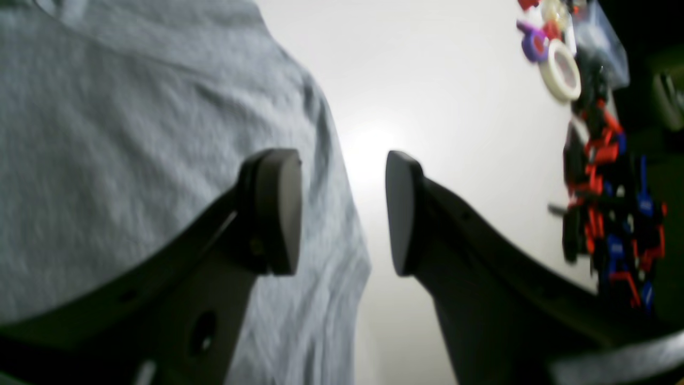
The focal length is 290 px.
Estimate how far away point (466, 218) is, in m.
0.08
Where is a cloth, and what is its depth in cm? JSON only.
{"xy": [155, 87], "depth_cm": 18.8}
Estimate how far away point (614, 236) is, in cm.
48.9
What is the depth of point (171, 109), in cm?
19.1
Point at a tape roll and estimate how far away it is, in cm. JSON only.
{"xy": [559, 68], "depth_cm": 56.6}
